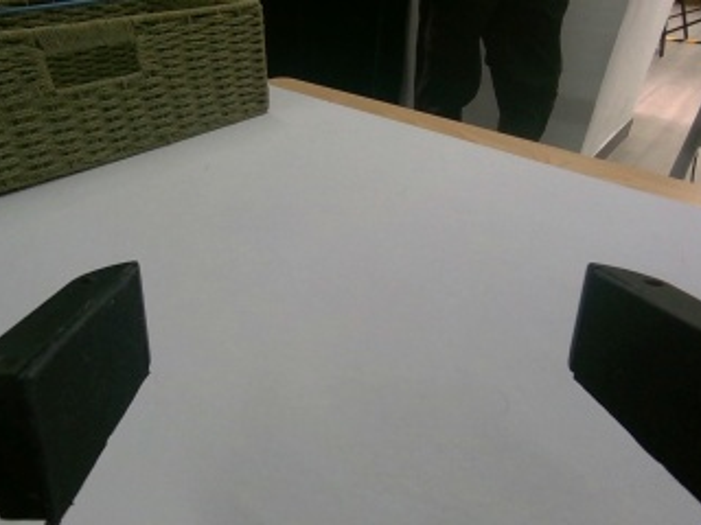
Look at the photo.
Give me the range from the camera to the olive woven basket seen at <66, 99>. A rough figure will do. 0.39 metres
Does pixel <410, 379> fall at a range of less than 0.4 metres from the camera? Yep
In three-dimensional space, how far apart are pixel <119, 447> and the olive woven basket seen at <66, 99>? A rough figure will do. 0.32 metres
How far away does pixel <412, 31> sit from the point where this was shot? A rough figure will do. 1.63 metres
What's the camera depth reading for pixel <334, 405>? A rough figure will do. 0.22 metres
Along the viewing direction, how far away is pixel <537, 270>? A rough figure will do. 0.32 metres
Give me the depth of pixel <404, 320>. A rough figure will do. 0.27 metres
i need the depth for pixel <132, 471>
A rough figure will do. 0.19 metres
